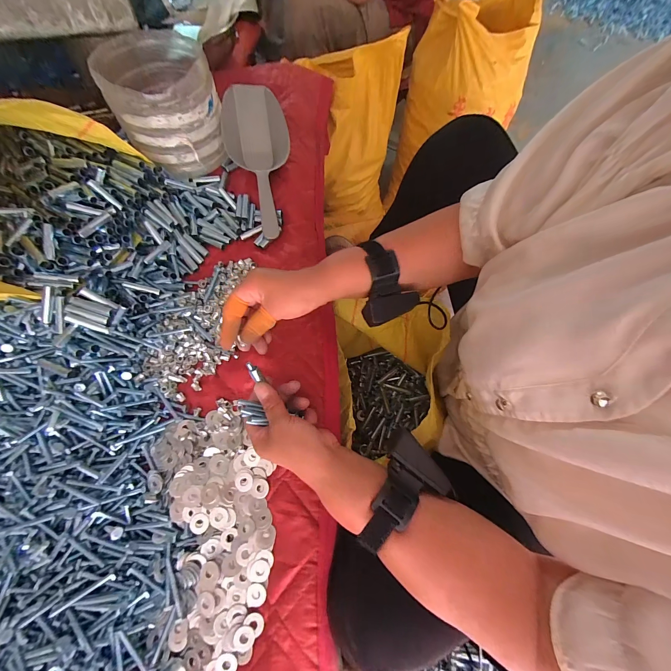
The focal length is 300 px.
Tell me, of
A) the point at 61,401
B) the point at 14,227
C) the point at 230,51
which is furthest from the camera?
the point at 230,51

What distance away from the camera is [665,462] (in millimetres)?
159

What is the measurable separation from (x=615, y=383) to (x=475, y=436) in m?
0.206

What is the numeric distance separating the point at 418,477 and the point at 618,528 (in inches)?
5.82

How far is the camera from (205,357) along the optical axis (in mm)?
422

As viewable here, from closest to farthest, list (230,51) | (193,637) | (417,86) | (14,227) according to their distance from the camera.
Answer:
(193,637), (14,227), (230,51), (417,86)

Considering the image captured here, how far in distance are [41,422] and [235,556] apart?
28.7cm

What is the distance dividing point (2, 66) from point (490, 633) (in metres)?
1.063

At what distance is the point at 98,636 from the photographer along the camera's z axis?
11.90 inches

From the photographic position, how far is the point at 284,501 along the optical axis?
1.154 ft

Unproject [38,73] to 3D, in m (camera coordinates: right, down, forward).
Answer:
(-0.561, -0.495, 0.564)

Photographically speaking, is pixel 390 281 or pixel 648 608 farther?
pixel 390 281

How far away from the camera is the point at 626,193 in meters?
0.182

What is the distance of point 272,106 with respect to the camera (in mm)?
513

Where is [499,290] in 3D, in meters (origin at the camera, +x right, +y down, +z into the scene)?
(0.158, -0.043, 0.287)

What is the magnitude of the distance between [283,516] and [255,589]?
7.6 centimetres

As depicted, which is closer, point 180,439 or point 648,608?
point 648,608

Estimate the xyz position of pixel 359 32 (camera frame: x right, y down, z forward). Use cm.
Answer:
(6.6, -82.9, 81.8)

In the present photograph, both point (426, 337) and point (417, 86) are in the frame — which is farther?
point (417, 86)

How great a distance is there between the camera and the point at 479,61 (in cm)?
65.7

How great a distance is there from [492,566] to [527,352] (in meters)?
0.181

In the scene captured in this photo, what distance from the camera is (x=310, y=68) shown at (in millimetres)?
647

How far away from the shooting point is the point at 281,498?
1.161 ft
